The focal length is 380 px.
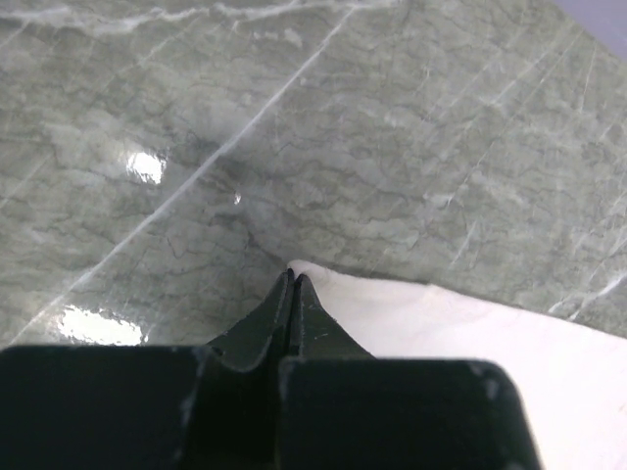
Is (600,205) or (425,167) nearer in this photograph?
(425,167)

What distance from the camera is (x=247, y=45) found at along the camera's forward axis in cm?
16.2

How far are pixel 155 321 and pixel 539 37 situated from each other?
0.241 metres

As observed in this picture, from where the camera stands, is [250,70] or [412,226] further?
[412,226]

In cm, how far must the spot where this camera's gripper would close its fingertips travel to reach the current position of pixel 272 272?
3.2

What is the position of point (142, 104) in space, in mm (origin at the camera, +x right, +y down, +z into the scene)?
(-69, -54, 154)

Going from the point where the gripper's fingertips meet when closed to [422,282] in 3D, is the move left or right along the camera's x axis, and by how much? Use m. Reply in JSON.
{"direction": "right", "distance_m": 0.064}

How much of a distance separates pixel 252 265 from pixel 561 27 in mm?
208

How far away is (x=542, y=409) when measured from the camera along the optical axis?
0.798 feet

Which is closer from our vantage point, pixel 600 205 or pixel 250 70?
pixel 250 70

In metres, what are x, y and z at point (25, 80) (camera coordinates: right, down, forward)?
(-0.108, -0.059, 0.143)

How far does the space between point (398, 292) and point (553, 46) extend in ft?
0.517

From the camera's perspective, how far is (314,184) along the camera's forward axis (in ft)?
0.587

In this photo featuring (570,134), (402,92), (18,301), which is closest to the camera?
(18,301)

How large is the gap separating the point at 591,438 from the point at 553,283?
4.82 inches

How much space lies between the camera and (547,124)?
0.211 metres

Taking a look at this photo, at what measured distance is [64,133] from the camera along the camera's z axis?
5.84 inches

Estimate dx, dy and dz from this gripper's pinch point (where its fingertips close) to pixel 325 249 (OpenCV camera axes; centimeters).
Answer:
(1.2, -1.2, 3.5)

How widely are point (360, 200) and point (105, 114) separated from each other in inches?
4.55

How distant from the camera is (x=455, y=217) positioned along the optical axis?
0.203 meters

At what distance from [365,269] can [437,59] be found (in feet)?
0.360

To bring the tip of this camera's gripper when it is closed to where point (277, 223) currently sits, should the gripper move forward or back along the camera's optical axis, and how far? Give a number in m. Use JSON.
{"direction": "forward", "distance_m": 0.027}

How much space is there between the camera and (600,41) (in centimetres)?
21.3

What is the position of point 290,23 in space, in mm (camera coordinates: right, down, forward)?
(-9, -94, 166)

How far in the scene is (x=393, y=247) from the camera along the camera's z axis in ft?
0.639

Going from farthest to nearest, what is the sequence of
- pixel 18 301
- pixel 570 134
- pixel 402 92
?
pixel 570 134 > pixel 402 92 > pixel 18 301

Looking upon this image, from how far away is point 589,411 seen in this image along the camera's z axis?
0.254m
